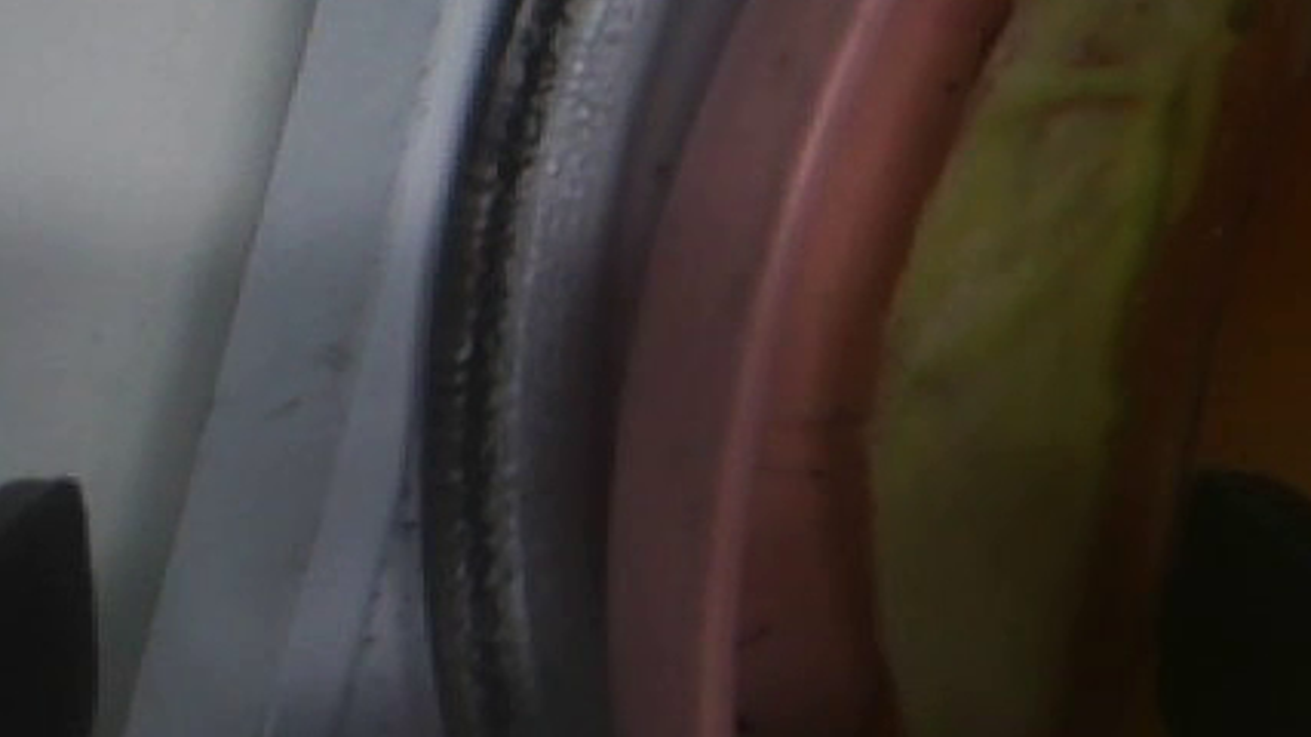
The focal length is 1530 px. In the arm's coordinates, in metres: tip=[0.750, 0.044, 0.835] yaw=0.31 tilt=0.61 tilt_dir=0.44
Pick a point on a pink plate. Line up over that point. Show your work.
Pink plate: pixel (729, 431)
Spot straight below the gripper: (429, 434)
Gap right in the picture ≈ 0.011 m
Gap up in the picture ≈ 0.009 m
Picture right, in the arm's axes = (cos(yaw), sin(yaw)) = (cos(0.31), sin(0.31)) = (0.952, 0.305)
Picture up, in the arm's axes = (-sin(yaw), cos(yaw)) = (-0.305, 0.952)
Move = gap right · picture right + gap up · picture up = 0.011 · (0.952, 0.305) + 0.009 · (-0.305, 0.952) = (0.008, 0.012) m
New position = tip + move = (0.750, 0.044) + (0.008, 0.012) = (0.758, 0.056) m
Distance to move = √(0.008² + 0.012²) = 0.014 m
Lined up to begin with (within 0.02 m)? 0.014 < 0.02, so yes
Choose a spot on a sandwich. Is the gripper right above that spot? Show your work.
Sandwich: pixel (1048, 219)
Spot straight below the gripper: (429, 434)
Gap right in the picture ≈ 0.063 m
Gap up in the picture ≈ 0.016 m
Picture right, in the arm's axes = (cos(yaw), sin(yaw)) = (cos(0.31), sin(0.31)) = (0.952, 0.305)
Picture up, in the arm's axes = (-sin(yaw), cos(yaw)) = (-0.305, 0.952)
Move = gap right · picture right + gap up · picture up = 0.063 · (0.952, 0.305) + 0.016 · (-0.305, 0.952) = (0.055, 0.034) m
New position = tip + move = (0.750, 0.044) + (0.055, 0.034) = (0.805, 0.078) m
Distance to move = √(0.055² + 0.034²) = 0.065 m
Lined up (within 0.02 m)? 0.065 ≥ 0.02, so no
